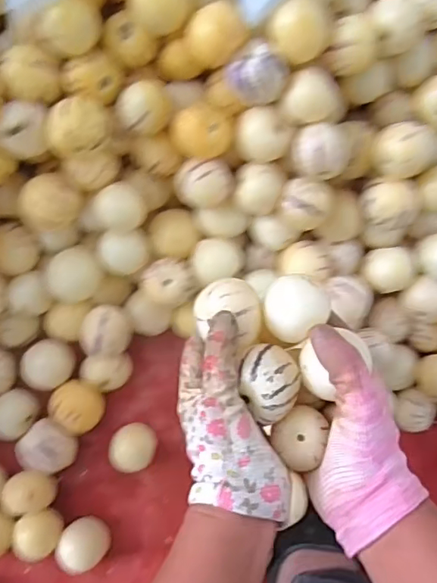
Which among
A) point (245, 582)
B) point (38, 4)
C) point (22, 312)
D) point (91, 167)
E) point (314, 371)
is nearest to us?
point (245, 582)

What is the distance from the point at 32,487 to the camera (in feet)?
1.798

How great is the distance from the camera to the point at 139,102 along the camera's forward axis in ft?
1.525

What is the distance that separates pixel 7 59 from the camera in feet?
1.496

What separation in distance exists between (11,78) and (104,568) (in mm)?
501

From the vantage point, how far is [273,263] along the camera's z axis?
1.823ft

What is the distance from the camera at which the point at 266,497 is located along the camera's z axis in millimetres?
329

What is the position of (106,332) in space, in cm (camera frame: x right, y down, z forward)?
(-11.1, 4.1, 52.9)

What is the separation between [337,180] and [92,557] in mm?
461

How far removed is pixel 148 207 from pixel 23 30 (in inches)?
7.31

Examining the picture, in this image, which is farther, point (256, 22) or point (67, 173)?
point (67, 173)

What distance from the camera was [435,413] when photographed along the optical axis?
58.9cm

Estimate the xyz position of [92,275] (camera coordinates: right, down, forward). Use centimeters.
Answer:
(-12.8, -1.6, 54.1)

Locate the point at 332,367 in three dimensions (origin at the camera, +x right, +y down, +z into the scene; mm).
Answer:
(72, 48, 332)

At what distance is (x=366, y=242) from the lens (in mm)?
556

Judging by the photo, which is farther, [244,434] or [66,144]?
[66,144]

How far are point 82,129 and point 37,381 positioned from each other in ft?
0.860

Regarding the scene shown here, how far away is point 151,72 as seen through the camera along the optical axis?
495mm

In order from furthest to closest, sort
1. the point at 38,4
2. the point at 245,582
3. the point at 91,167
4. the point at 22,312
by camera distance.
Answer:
the point at 22,312, the point at 91,167, the point at 38,4, the point at 245,582

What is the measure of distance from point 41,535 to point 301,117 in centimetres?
48.8

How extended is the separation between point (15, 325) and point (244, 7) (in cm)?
38.3

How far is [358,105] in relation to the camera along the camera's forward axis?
1.672 feet

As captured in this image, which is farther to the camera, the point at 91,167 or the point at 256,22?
the point at 91,167
